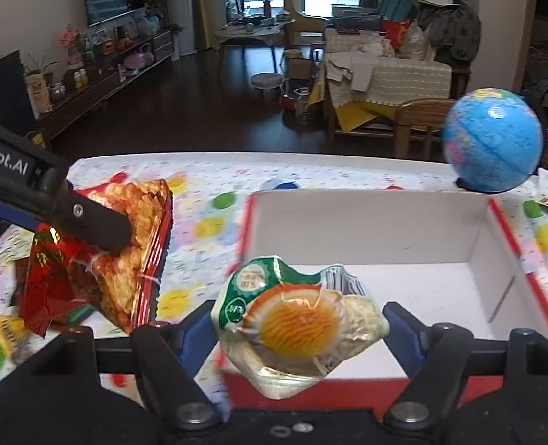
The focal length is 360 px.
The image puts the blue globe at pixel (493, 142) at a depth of 37 cm.
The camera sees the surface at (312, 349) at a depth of 12 cm.
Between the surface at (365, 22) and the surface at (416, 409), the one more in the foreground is the surface at (416, 409).
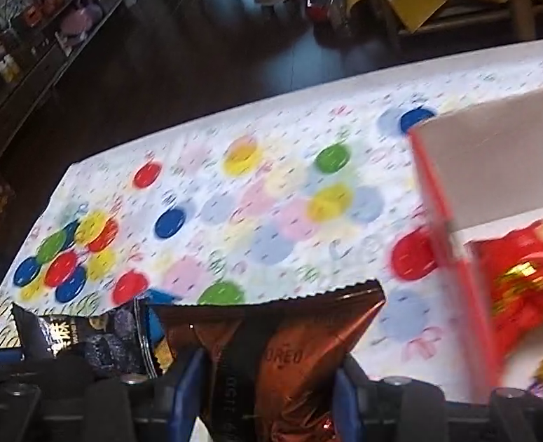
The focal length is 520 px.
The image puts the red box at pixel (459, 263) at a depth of 26 cm.
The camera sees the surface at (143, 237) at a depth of 55 cm.
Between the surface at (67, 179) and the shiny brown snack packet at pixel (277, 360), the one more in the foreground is the shiny brown snack packet at pixel (277, 360).
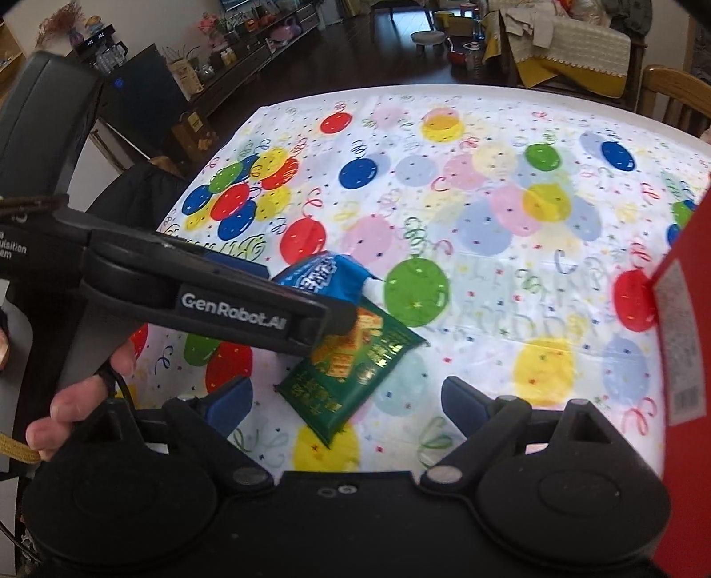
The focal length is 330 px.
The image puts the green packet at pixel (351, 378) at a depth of 19 cm.
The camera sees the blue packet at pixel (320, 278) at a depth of 19 cm.
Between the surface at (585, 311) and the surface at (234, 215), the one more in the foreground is the surface at (585, 311).
